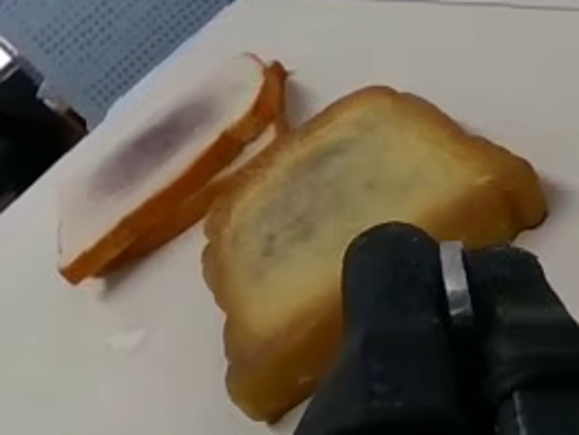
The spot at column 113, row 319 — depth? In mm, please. 409 mm.
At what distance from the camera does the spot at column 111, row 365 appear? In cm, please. 37.6 cm.
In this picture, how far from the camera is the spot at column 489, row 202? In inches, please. 10.5 in.
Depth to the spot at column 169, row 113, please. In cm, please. 49.7 cm.
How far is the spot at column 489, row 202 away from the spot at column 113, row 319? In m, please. 0.208 m.
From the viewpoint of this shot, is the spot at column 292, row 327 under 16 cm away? Nope.
